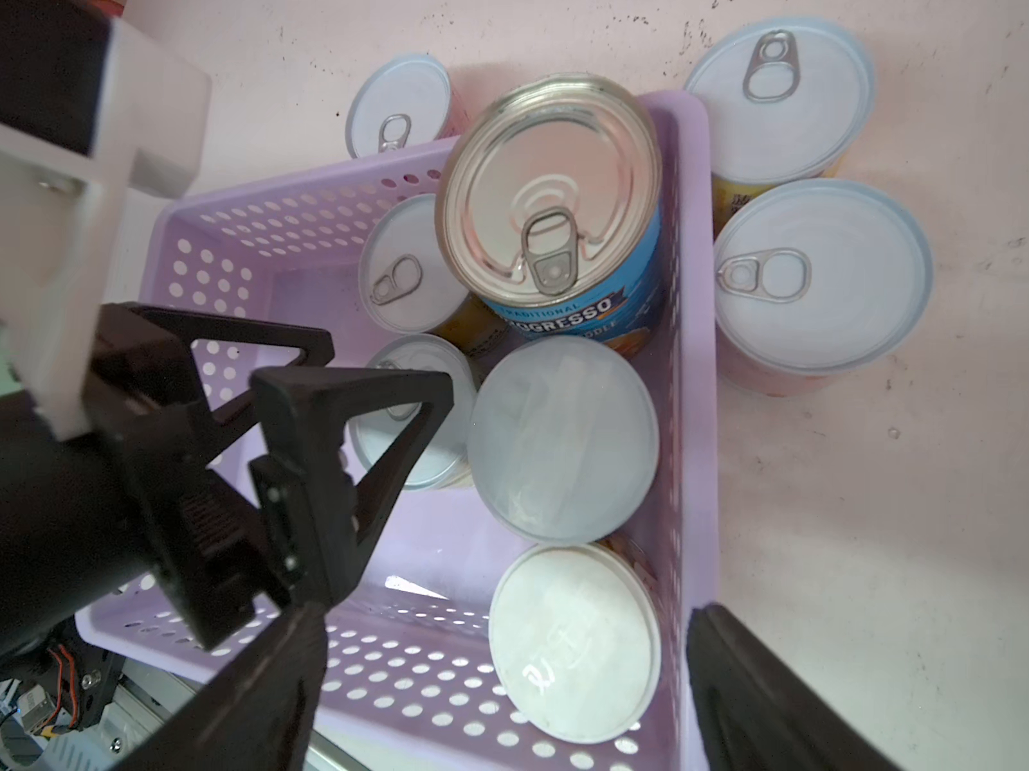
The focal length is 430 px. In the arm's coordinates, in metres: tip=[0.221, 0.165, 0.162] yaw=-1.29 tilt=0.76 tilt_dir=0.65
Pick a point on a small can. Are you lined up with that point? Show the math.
Small can: pixel (554, 169)
Going straight down, the gripper lands at: (582, 572)
Gap right in the picture ~ 0.001 m
Gap up in the picture ~ 0.141 m
Picture right, in the arm's axes = (cos(yaw), sin(yaw)) = (cos(-1.29), sin(-1.29)) = (0.277, -0.961)
Picture up, in the arm's axes = (-sin(yaw), cos(yaw)) = (0.961, 0.277)
Move = gap right * picture right + gap up * picture up = 0.001 * (0.277, -0.961) + 0.141 * (0.961, 0.277) = (0.136, 0.038) m
Target = tip + move = (0.221, 0.165) + (0.136, 0.038) = (0.357, 0.203) m
Length of the move = sqrt(0.136**2 + 0.038**2) = 0.141 m
Lined up (within 0.02 m)? 0.141 >= 0.02, so no
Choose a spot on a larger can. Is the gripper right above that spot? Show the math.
Larger can: pixel (781, 84)
Going straight down, the gripper lands at: (582, 572)
Gap right in the picture ~ 0.094 m
Gap up in the picture ~ 0.193 m
Picture right, in the arm's axes = (cos(yaw), sin(yaw)) = (cos(-1.29), sin(-1.29)) = (0.277, -0.961)
Picture up, in the arm's axes = (-sin(yaw), cos(yaw)) = (0.961, 0.277)
Move = gap right * picture right + gap up * picture up = 0.094 * (0.277, -0.961) + 0.193 * (0.961, 0.277) = (0.212, -0.037) m
Target = tip + move = (0.221, 0.165) + (0.212, -0.037) = (0.433, 0.128) m
Length of the move = sqrt(0.212**2 + (-0.037)**2) = 0.215 m
Lined up (within 0.02 m)? 0.215 >= 0.02, so no
